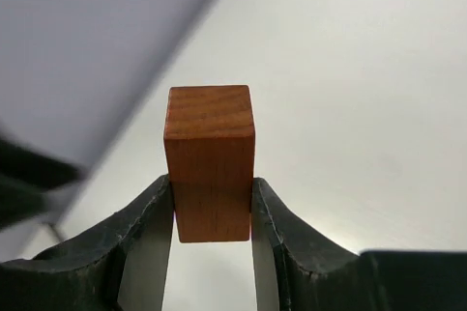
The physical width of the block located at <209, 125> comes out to 29 millimeters.
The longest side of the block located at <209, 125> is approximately 63 millimeters.
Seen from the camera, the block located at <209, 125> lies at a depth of 126 millimeters.
